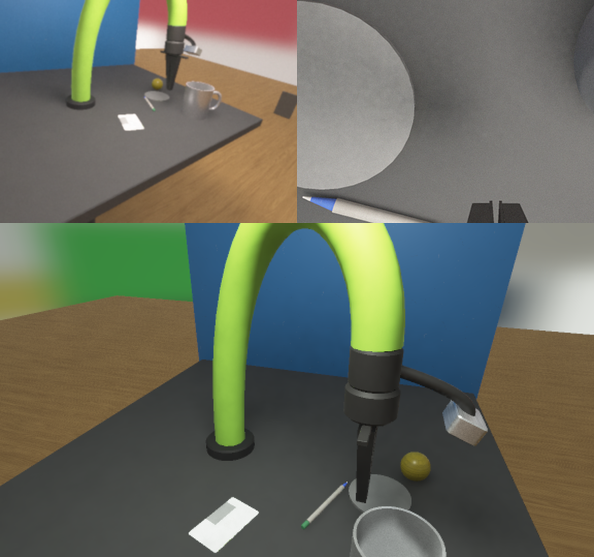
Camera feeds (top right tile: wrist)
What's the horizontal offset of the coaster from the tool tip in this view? 8.0 cm to the left
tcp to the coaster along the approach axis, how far 5.4 cm
